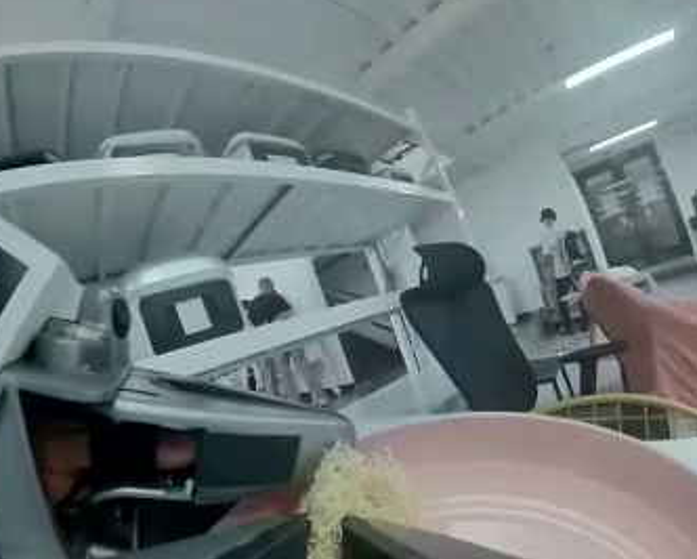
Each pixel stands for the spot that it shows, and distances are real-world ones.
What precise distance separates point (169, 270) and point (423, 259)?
699 millimetres

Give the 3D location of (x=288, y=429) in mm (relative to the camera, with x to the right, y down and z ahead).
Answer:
(-23, 56, 109)

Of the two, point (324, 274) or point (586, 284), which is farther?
point (324, 274)

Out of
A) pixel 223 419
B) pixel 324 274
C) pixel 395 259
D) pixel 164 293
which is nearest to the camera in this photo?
pixel 223 419

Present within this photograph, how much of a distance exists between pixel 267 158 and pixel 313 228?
419mm

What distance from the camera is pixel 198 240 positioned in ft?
3.489

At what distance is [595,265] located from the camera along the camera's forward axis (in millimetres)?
4031

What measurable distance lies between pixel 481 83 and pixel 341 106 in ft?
8.303

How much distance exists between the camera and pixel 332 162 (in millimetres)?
1256

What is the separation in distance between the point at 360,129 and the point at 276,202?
75.3 centimetres

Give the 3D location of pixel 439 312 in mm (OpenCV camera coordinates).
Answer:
(275, 91, 941)

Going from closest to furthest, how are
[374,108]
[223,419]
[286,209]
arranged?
[223,419] → [286,209] → [374,108]

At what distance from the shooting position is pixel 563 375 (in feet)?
5.336

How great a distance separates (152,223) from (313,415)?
0.914 metres

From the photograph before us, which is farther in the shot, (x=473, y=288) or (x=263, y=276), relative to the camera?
(x=263, y=276)

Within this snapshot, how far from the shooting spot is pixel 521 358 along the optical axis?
3.405ft

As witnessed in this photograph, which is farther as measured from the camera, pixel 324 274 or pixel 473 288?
pixel 324 274

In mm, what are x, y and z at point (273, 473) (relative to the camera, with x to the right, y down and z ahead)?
(-28, 72, 102)

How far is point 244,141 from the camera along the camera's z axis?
3.159ft

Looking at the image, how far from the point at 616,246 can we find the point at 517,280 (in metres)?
1.932

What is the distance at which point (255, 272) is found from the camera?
375.5 centimetres

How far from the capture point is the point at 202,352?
0.536m

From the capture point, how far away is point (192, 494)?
0.282 ft
